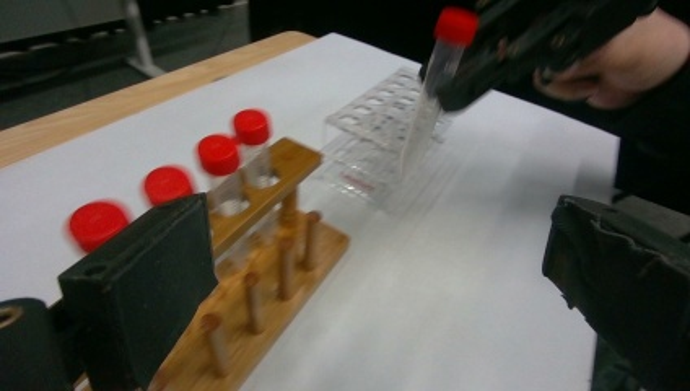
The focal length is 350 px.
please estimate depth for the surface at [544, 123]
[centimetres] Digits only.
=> 50.2
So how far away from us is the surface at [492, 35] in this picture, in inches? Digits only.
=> 8.9
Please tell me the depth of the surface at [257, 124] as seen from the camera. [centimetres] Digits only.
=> 19.1
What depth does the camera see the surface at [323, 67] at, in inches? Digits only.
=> 21.8
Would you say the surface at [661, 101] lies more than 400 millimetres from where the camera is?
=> no
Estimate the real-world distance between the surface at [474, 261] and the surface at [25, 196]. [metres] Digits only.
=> 0.393
